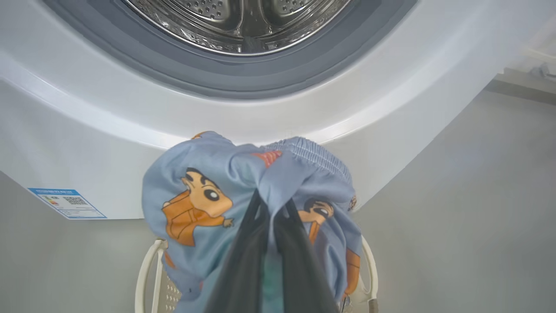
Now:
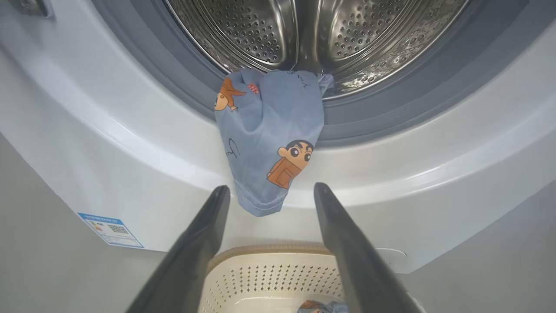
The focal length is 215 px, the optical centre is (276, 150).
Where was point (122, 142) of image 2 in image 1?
[60, 107]
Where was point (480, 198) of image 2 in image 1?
[397, 133]
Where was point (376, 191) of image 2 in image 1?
[314, 135]
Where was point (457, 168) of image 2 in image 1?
[376, 108]
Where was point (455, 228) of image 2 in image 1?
[382, 161]
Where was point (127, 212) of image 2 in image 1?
[81, 181]
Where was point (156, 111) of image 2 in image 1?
[90, 72]
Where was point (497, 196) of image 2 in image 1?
[410, 130]
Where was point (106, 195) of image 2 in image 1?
[55, 166]
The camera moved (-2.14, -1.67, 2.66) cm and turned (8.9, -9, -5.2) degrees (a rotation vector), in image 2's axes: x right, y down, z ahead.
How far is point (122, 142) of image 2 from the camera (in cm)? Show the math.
Match in image 1: (60, 107)
Lens distortion: too large to triangulate
Depth by eye ≈ 19.6 cm
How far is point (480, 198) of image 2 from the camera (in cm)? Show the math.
Match in image 1: (397, 133)
Lens distortion: too large to triangulate
Depth by eye ≈ 22.0 cm
